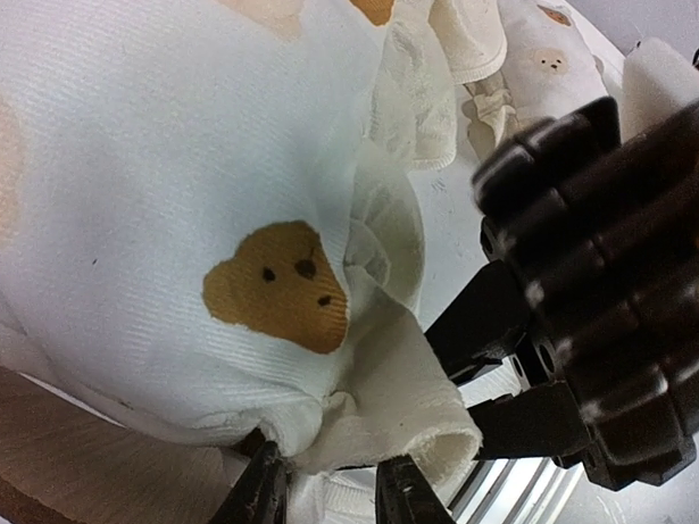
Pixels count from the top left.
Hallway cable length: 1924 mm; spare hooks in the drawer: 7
Q1. is the spot at pixel (438, 383) further away than 58 mm from cam
Return a boolean.
A1. True

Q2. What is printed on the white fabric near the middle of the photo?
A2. It has a brown bear-like face with small dark eyes and a dark nose.

Q3. I'm trying to tell which is farther from the camera, the spot at pixel (468, 189) or the spot at pixel (159, 365).
A3. The spot at pixel (468, 189)

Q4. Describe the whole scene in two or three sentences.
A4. A close-up view shows pale fabric printed with simple animal faces, lying over a light surface. Black gripper parts reach in from the right and the bottom, close to a folded cream edge of the cloth. More of the printed fabric is visible near the top right.

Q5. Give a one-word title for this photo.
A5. Fabric

Q6. Say the depth of the point at (500, 493).
A6. Approx. 230 mm

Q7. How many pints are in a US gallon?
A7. 8 pints

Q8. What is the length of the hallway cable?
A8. 1924 mm

